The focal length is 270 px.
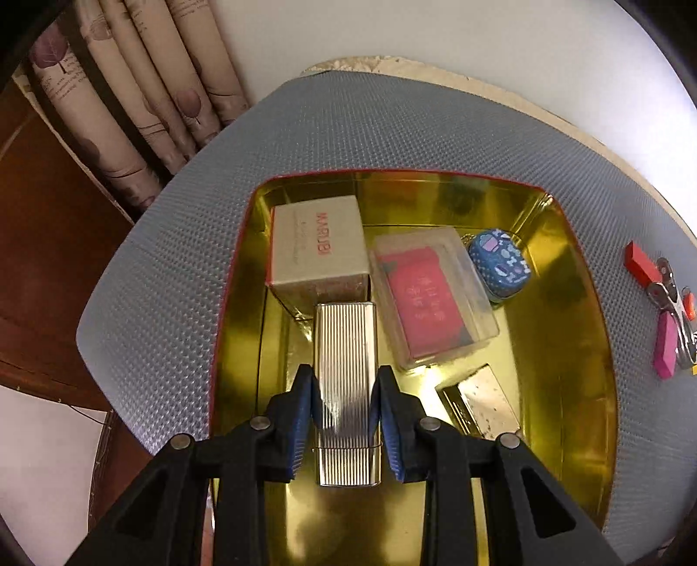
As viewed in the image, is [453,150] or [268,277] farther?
[453,150]

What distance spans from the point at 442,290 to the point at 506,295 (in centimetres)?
4.3

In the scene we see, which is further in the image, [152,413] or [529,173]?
[529,173]

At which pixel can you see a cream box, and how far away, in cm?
(318, 244), 10.9 cm

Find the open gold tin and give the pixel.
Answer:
[579,348]

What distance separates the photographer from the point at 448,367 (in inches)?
5.27

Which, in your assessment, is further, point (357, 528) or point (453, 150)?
point (453, 150)

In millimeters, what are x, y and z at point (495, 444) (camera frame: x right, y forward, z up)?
(44, 61, -42)

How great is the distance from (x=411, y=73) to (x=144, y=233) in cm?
40.1

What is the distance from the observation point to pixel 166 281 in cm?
16.9

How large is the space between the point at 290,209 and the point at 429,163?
14.2 cm

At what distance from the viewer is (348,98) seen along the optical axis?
254 millimetres

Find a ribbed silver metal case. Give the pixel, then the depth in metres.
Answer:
(346, 370), 0.104 metres

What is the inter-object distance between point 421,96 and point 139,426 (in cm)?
42.5

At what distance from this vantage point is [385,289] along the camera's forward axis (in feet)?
0.427

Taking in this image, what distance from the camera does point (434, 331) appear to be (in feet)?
0.397

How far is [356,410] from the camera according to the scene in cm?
10.0

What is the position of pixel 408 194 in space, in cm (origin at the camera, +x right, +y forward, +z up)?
(3.5, 13.5, 5.6)

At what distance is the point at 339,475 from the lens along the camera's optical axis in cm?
9.3

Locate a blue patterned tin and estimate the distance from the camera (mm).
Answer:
(501, 265), 128 mm

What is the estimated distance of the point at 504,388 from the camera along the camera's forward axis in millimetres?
125

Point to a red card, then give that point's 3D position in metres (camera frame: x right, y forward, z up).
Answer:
(431, 300), at (0.043, 0.126, -0.001)
